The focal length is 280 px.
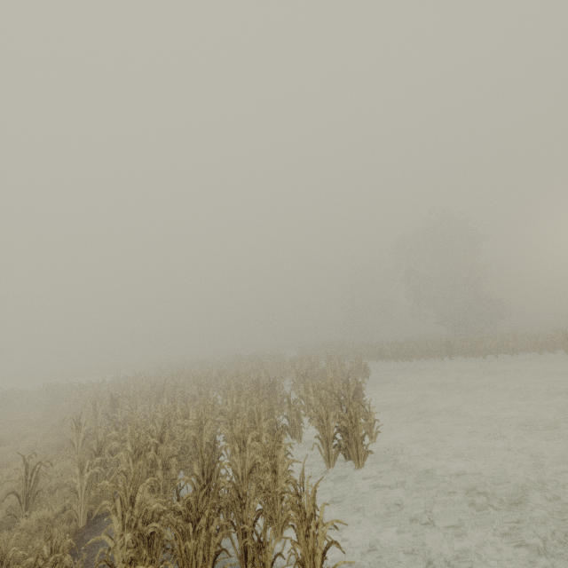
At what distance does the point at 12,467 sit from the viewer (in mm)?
9023

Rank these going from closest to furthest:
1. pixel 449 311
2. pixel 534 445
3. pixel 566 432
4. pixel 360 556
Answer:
pixel 360 556
pixel 534 445
pixel 566 432
pixel 449 311

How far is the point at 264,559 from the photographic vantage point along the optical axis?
406cm

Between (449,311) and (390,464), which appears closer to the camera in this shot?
(390,464)

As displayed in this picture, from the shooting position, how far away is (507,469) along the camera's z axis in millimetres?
7246

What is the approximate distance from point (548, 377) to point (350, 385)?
12.7 m

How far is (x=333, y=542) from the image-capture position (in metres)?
3.90

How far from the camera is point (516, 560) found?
4.57 meters

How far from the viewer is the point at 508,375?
17281mm

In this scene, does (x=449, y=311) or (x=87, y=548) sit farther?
(x=449, y=311)

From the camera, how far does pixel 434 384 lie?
16.9m

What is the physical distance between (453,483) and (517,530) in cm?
170

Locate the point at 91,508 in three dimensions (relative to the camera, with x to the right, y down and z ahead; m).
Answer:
(-4.37, 5.10, 6.46)

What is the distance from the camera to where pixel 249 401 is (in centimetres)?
1184

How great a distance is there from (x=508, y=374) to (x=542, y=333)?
22903mm

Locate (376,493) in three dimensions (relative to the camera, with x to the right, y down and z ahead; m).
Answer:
(2.19, 4.94, 6.72)

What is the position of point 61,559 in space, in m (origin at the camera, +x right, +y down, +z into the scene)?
(-3.07, 3.80, 3.92)

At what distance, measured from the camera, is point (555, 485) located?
6418 millimetres

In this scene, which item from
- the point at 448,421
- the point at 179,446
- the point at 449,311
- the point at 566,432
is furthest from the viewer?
the point at 449,311

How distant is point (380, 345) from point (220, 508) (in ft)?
90.7

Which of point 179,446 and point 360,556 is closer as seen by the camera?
point 360,556
